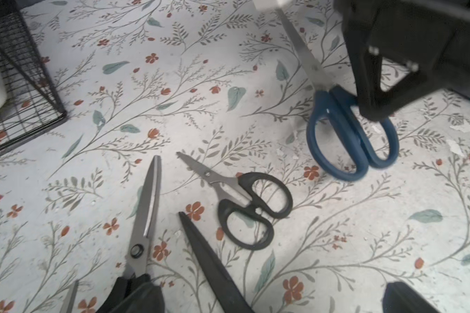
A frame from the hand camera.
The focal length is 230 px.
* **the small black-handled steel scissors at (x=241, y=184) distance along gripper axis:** 10.6 cm
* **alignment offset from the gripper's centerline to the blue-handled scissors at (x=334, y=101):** 4.6 cm to the right, then 4.8 cm up
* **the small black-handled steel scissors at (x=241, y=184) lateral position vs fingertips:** 2.4 cm to the left
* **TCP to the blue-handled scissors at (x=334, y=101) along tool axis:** 10.6 cm
